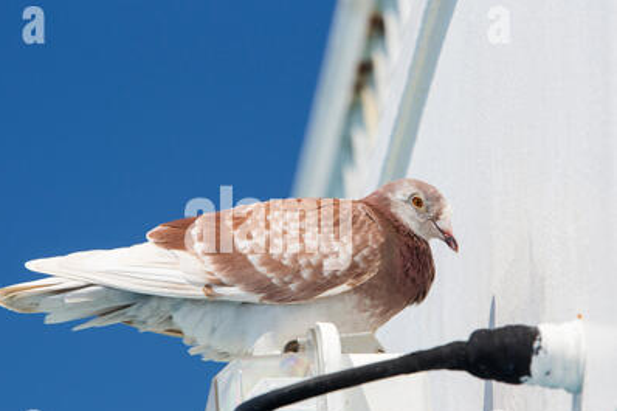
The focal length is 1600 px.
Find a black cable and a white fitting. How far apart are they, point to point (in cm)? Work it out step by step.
Black cable: pixel (451, 357), depth ≈ 106.3 cm
White fitting: pixel (558, 357), depth ≈ 110.2 cm
Offset in the image plane ≈ 7.8 cm
Depth offset = 110.2 - 106.3 = 3.9 cm
Straight-line distance = √(offset in the image plane² + depth offset²) = √(7.8² + 3.9²) = 8.7 cm
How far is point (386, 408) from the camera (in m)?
1.195
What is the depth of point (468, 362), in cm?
106.4
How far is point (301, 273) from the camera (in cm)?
155.6
